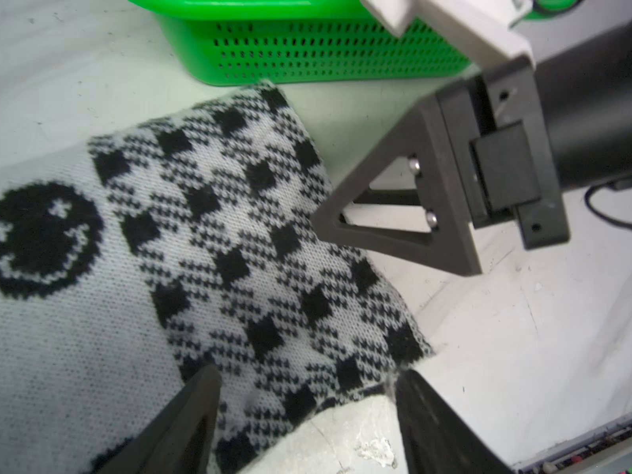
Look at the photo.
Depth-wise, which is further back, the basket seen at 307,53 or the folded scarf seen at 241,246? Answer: the basket
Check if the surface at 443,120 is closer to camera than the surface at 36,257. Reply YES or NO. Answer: YES
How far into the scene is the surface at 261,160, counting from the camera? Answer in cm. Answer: 18.2 cm
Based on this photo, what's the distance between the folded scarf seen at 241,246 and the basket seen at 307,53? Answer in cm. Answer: 16.2 cm
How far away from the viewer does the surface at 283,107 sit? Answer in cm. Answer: 19.3 cm
